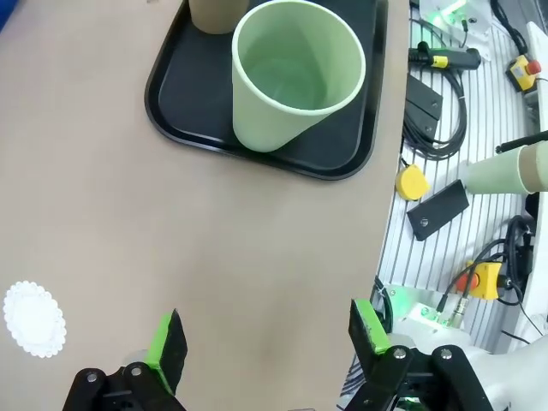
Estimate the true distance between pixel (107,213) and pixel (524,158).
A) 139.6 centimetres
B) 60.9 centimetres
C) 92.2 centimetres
B
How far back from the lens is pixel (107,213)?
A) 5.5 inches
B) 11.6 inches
B
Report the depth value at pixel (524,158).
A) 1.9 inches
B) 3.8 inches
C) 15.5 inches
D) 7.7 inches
C
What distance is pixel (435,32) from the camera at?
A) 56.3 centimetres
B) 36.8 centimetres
A
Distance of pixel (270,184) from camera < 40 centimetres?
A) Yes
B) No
A
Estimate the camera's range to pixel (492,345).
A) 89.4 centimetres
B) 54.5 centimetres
B
